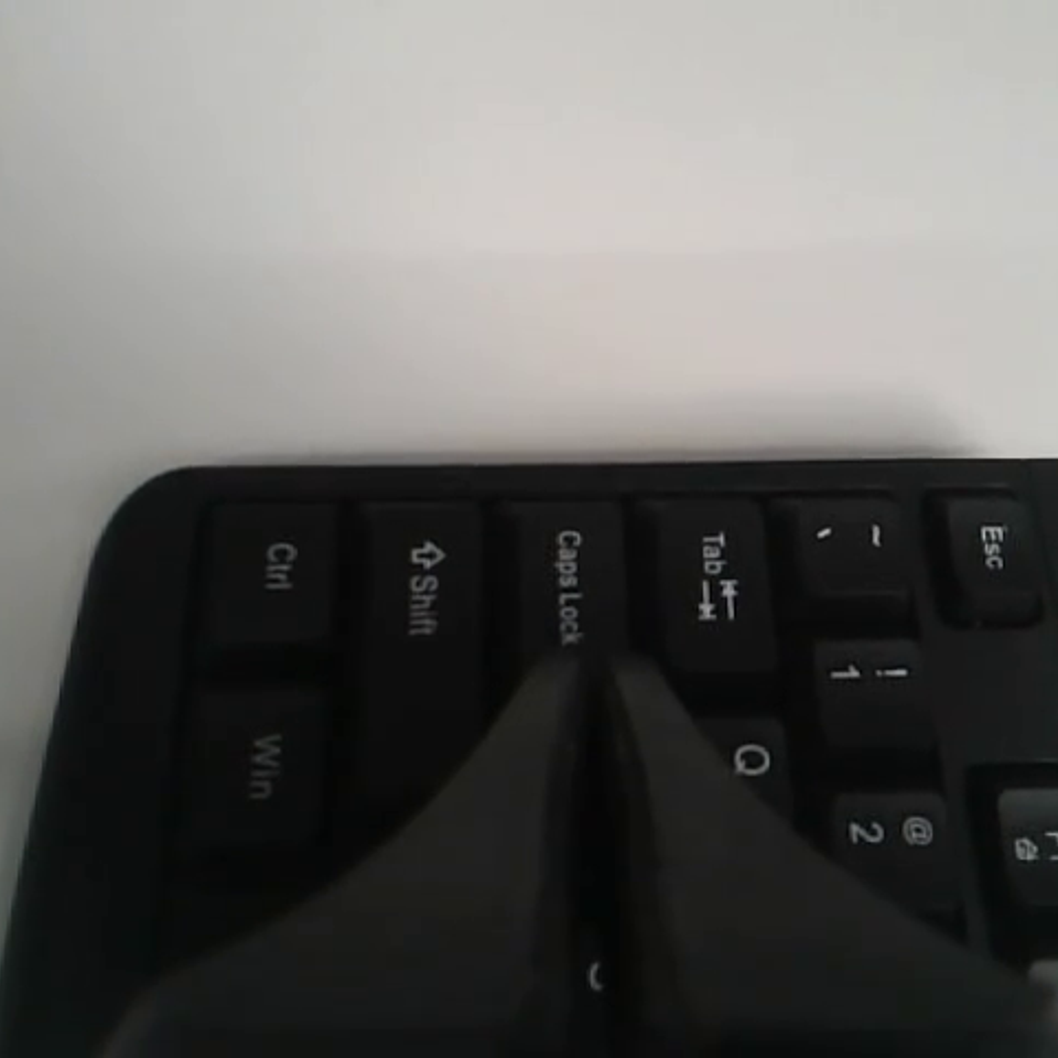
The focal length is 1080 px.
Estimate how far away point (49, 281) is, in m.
0.17
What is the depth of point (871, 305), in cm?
18.6
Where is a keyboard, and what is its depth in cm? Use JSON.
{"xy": [895, 638], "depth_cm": 14.3}
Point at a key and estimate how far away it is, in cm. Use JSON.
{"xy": [267, 589], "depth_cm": 14.0}
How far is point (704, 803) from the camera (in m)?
0.08
